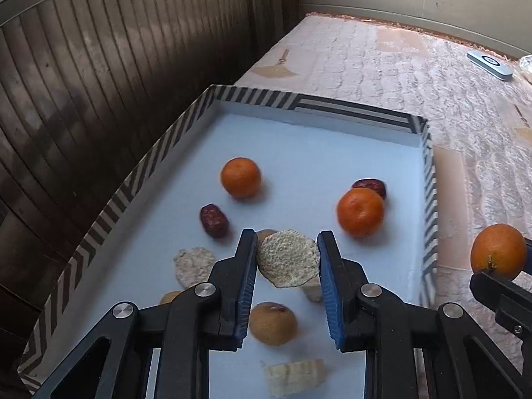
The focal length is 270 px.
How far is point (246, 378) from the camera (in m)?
0.13
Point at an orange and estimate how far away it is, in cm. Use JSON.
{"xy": [359, 210], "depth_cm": 17.2}
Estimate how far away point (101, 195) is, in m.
0.29
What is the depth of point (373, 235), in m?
0.19
